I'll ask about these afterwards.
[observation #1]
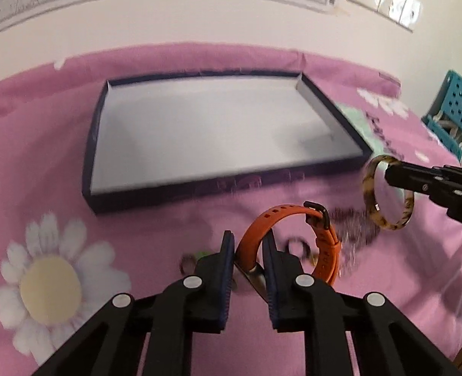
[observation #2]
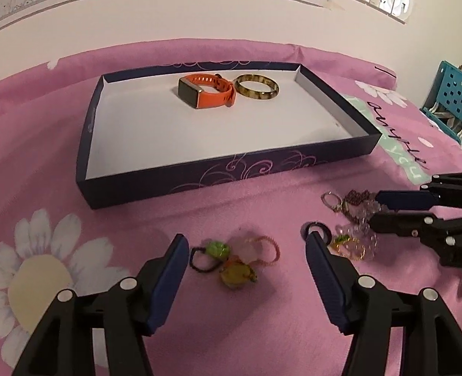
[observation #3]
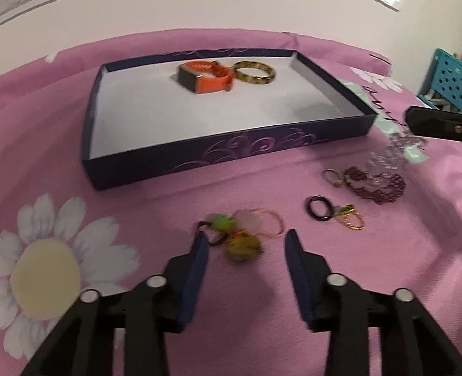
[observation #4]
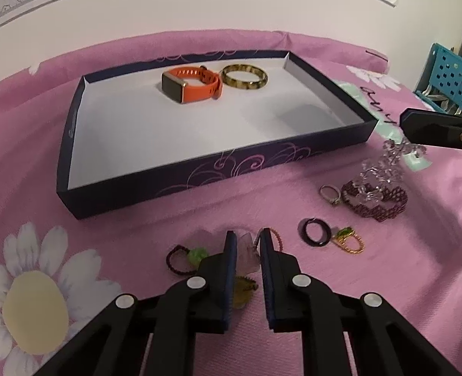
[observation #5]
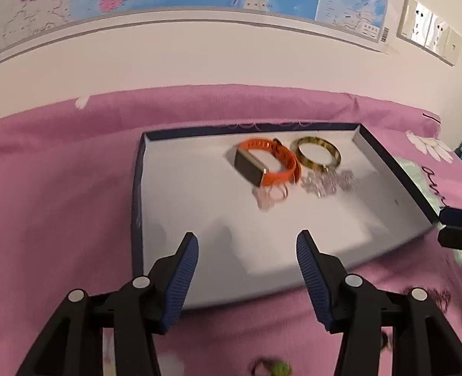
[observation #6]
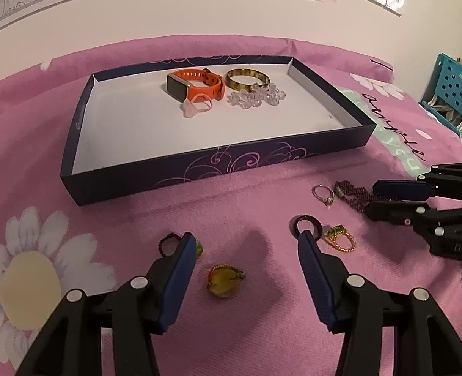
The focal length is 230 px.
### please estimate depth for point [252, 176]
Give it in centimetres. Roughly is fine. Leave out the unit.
19

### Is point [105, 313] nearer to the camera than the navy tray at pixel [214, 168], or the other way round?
point [105, 313]

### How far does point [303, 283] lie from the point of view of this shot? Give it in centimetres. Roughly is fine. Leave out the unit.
13

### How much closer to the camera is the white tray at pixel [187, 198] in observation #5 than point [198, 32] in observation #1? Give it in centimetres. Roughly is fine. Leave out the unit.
10

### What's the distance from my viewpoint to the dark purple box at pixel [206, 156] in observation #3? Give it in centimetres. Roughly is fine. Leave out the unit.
18

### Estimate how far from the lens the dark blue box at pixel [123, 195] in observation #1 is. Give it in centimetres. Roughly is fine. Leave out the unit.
16

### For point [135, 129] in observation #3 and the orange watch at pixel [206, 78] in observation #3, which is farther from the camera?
orange watch at pixel [206, 78] in observation #3

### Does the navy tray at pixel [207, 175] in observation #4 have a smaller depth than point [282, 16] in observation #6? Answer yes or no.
yes

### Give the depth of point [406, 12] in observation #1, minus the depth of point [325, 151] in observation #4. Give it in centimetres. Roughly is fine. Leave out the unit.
10

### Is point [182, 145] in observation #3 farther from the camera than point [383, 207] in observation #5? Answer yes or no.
no

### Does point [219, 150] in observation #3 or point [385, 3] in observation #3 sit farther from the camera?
point [385, 3] in observation #3

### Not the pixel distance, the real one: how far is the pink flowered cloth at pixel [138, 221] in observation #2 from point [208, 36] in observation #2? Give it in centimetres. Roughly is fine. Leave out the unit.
32

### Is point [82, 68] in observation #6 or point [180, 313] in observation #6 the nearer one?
point [180, 313] in observation #6

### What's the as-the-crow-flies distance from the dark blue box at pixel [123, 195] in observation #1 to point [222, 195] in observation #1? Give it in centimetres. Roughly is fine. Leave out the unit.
8

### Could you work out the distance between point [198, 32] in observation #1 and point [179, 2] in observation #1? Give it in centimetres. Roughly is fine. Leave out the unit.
7

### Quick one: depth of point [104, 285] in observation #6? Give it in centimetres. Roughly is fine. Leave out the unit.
12

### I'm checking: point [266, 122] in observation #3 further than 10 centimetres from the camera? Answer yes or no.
yes

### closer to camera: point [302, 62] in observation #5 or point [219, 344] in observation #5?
point [219, 344] in observation #5

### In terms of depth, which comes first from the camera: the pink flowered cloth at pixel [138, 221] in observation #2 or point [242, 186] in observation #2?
pink flowered cloth at pixel [138, 221] in observation #2

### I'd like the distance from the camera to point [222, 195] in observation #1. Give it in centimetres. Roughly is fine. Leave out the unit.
20

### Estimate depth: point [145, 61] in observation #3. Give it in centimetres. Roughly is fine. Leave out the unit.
26

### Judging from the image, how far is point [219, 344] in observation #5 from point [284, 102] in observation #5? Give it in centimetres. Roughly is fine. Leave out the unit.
31

